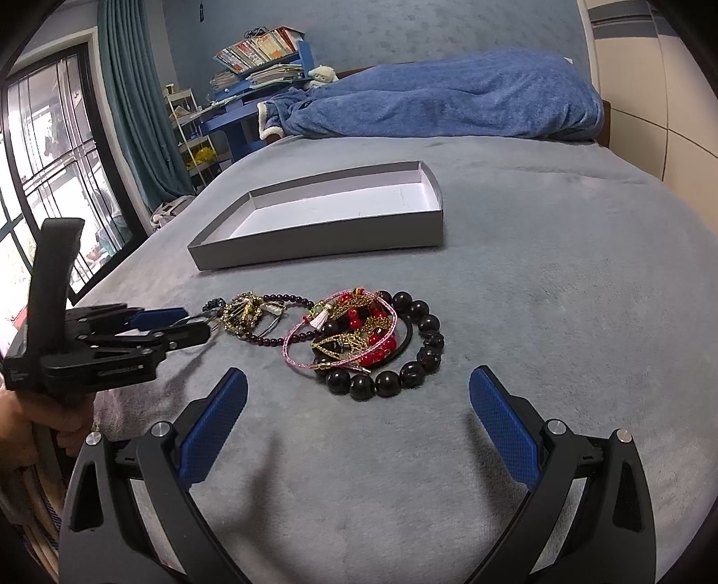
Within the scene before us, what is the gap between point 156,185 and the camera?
151.9 cm

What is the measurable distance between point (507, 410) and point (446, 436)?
58mm

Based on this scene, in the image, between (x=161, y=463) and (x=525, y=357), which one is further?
(x=525, y=357)

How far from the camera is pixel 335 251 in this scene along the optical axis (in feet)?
0.90

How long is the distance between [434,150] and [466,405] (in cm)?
61.1

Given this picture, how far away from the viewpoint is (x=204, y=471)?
64 millimetres

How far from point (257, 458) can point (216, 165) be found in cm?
242.1

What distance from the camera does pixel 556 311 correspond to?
6.56 inches

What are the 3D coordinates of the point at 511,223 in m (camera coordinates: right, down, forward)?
(0.177, -0.080, 0.270)

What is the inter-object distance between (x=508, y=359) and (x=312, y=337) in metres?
0.14

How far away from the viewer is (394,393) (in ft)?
0.48

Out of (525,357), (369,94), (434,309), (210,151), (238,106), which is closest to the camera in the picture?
(525,357)

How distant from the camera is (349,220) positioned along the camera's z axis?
248 millimetres

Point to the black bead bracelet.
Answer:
[387, 383]

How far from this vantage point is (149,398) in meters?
0.17

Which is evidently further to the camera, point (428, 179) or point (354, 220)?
point (428, 179)

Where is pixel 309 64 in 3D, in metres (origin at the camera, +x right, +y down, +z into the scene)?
(-0.303, -1.493, 1.314)

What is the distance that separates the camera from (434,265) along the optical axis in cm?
23.5
